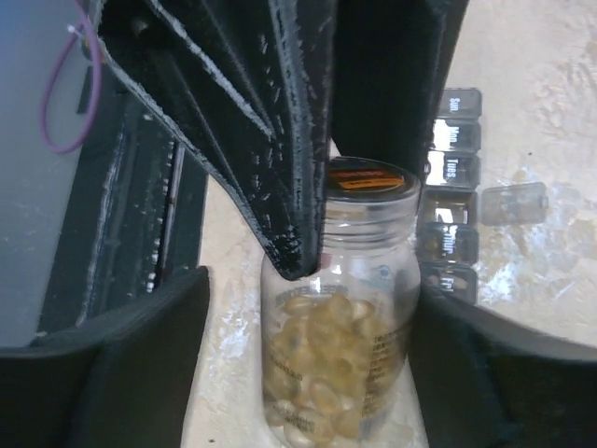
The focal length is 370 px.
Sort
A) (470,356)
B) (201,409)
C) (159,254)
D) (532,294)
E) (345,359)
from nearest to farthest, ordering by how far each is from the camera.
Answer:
1. (470,356)
2. (345,359)
3. (532,294)
4. (201,409)
5. (159,254)

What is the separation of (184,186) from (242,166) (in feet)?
0.917

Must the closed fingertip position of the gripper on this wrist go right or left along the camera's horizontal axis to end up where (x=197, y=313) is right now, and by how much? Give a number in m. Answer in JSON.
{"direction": "left", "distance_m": 0.036}

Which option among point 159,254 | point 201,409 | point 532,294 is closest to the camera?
point 532,294

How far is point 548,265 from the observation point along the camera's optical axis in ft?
0.832

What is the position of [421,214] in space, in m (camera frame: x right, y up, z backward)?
(0.089, 0.012, -0.284)

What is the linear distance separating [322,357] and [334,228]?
0.042 metres

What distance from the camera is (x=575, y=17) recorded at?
1.006 ft

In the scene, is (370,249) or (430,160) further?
(430,160)

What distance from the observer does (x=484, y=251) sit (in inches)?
10.50

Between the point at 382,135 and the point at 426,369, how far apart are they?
72 millimetres

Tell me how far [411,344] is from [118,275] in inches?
11.45

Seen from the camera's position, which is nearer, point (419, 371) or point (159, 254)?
point (419, 371)

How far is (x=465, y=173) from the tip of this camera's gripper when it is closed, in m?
0.175

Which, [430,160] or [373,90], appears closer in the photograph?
[373,90]

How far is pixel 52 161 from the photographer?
15.32 inches

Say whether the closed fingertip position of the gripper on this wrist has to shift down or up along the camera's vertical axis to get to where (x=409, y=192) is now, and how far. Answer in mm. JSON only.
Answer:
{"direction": "up", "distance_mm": 27}

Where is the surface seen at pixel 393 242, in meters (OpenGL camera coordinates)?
(0.023, -0.003, -0.095)

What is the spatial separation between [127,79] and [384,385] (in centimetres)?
11.3

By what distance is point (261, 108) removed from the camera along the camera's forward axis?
3.12 inches

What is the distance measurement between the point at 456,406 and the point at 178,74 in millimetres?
108

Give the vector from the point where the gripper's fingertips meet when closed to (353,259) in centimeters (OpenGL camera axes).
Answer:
(1.4, 1.0, 5.4)

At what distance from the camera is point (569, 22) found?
30.6 cm

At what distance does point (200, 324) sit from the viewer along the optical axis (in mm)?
130

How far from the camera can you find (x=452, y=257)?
25.0cm

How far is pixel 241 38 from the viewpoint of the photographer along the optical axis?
0.249 ft

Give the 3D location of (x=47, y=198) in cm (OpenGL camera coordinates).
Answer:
(-26.7, 3.2, -37.5)
